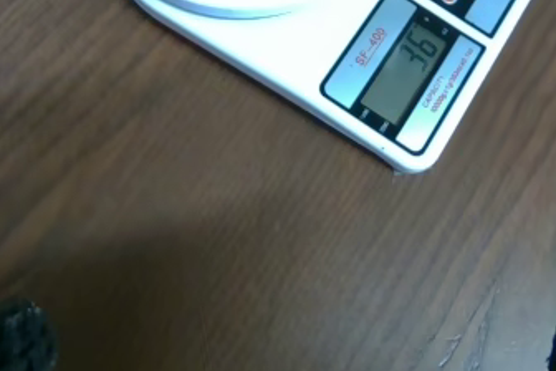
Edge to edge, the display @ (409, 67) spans 2.0 centimeters.
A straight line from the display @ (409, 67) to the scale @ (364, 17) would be 3.2 centimeters long.
